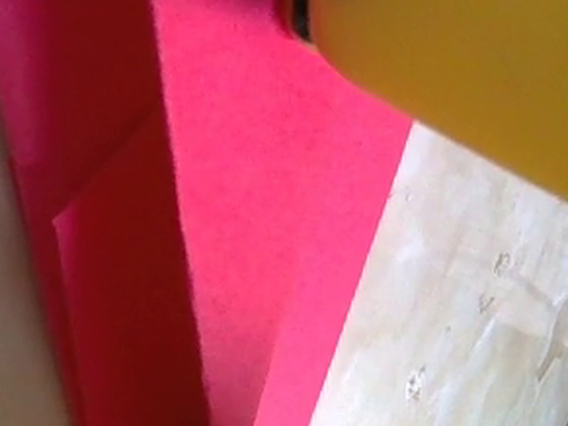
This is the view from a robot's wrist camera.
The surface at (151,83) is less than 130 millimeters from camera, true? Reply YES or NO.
YES
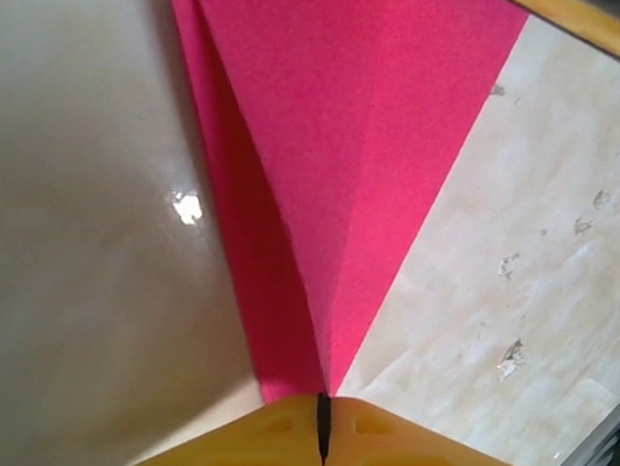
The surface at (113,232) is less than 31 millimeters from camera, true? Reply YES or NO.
NO
